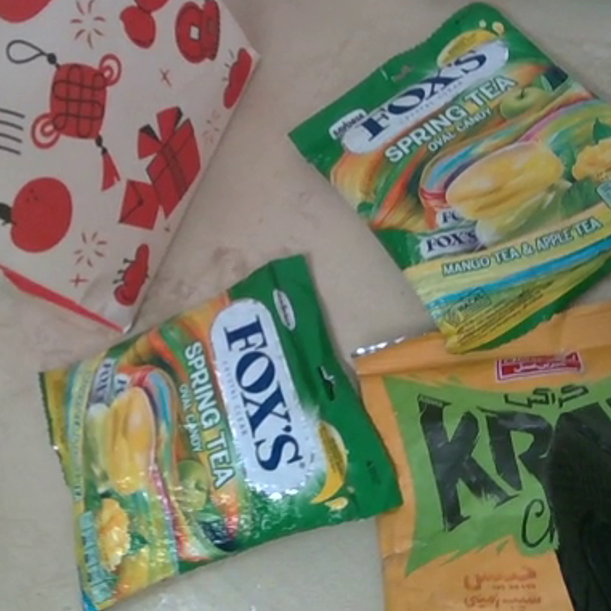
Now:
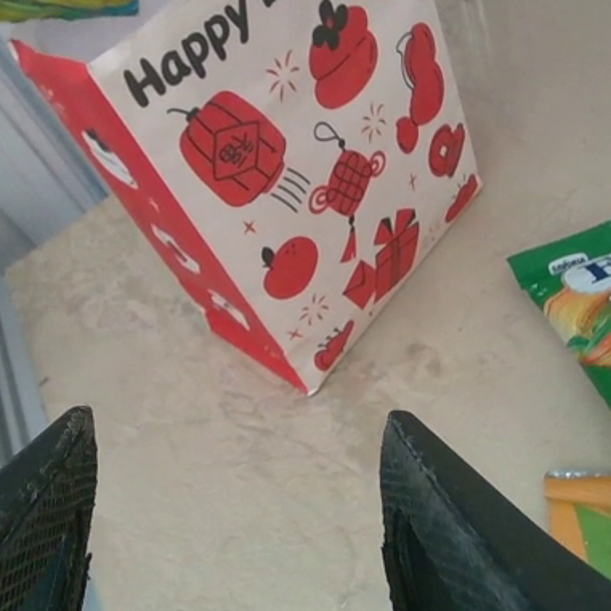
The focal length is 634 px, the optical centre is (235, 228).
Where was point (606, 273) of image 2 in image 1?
[381, 126]
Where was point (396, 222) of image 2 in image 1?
[160, 126]
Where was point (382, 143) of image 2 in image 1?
[109, 44]
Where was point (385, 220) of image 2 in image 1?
[145, 129]
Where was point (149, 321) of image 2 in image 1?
out of view
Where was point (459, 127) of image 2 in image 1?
[208, 0]
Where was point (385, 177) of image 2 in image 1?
[127, 81]
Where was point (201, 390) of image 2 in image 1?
[20, 357]
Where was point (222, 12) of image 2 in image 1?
out of view
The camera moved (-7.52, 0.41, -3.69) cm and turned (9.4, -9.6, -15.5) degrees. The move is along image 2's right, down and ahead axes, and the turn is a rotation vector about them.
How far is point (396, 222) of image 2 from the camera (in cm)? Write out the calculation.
In image 1: (160, 126)
Lens distortion: small
Corrected for the turn = (160, 126) rotated by (-9.4, 9.6, 15.5) degrees = (281, 228)
Disparity in x = 281 − 396 = -115 px
Pixels from centre = 281 − 235 = 46 px
Depth = (focal length × move right − pixels from centre × move ahead) / disparity = (634 × (-7.52) − 46 × (-3.69)) / (-115) = (-4767.68 − (-169.74)) / (-115) = -4597.94 / (-115) = 40.0 cm
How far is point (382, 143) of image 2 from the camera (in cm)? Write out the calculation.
In image 1: (109, 44)
Lens distortion: small
Corrected for the turn = (109, 44) rotated by (-9.4, 9.6, 15.5) degrees = (256, 142)
Disparity in x = 256 − 382 = -126 px
Pixels from centre = 256 − 235 = 21 px
Depth = (focal length × move right − pixels from centre × move ahead) / disparity = (634 × (-7.52) − 21 × (-3.69)) / (-126) = (-4767.68 − (-77.49)) / (-126) = -4690.19 / (-126) = 37.2 cm
